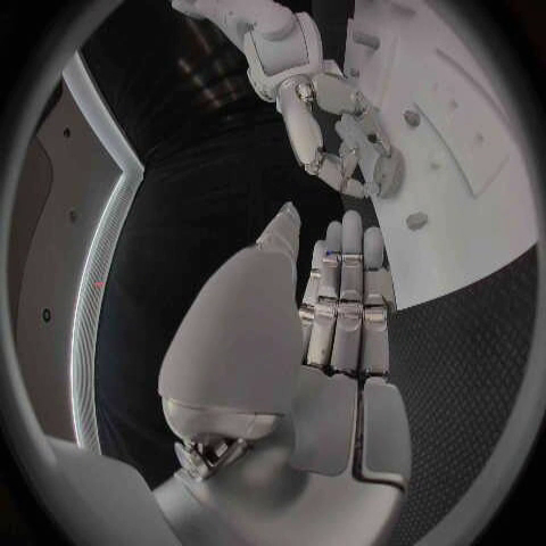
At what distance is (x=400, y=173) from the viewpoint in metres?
0.15

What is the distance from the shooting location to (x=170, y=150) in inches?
48.26

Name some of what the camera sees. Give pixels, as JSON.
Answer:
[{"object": "gear", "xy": [381, 171]}]

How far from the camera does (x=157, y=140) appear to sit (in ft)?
3.56

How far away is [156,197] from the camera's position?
105.4 cm

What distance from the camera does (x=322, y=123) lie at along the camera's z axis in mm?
447

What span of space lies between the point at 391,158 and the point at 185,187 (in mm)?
1287

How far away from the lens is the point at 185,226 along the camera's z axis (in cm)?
87.6

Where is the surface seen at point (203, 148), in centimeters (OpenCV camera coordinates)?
(-69.0, -92.7, 119.6)

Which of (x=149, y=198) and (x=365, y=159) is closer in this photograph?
(x=365, y=159)

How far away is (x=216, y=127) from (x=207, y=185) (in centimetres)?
71.8

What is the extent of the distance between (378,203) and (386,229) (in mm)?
42

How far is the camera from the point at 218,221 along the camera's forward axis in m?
0.85

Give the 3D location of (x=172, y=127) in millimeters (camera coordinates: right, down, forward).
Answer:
(-1015, -1120, 1062)

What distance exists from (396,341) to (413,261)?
0.12 m

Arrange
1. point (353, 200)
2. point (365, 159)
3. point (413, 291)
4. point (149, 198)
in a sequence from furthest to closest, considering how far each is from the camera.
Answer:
1. point (149, 198)
2. point (353, 200)
3. point (365, 159)
4. point (413, 291)

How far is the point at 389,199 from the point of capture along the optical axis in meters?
0.20

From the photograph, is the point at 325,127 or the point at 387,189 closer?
the point at 387,189
